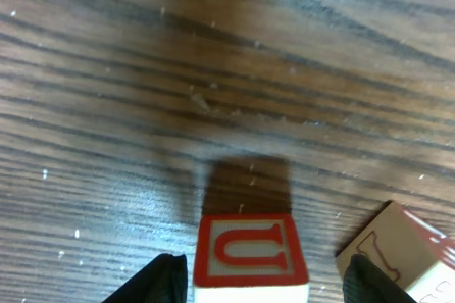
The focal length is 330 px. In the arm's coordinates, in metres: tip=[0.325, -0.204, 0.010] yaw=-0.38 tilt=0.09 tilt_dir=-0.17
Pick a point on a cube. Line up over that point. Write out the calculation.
Cube: pixel (251, 281)
Where the gripper would land: (250, 272)
Offset right in the picture ≈ 0.000 m
Offset up in the picture ≈ 0.005 m (measured in the arm's xy plane; from this camera angle, the point appears below the landing spot)
Picture right, in the arm's axes = (cos(yaw), sin(yaw)) = (cos(-0.38), sin(-0.38)) = (0.929, -0.371)
Picture up, in the arm's axes = (-sin(yaw), cos(yaw)) = (0.371, 0.929)
Move = offset right · picture right + offset up · picture up = 0.000 · (0.929, -0.371) + 0.005 · (0.371, 0.929) = (0.002, 0.005) m
New position = tip + move = (0.325, -0.204) + (0.002, 0.005) = (0.327, -0.199) m
Length of the move = √(0.002² + 0.005²) = 0.005 m
Lined up before moving (within 0.02 m)? 0.005 < 0.02, so yes
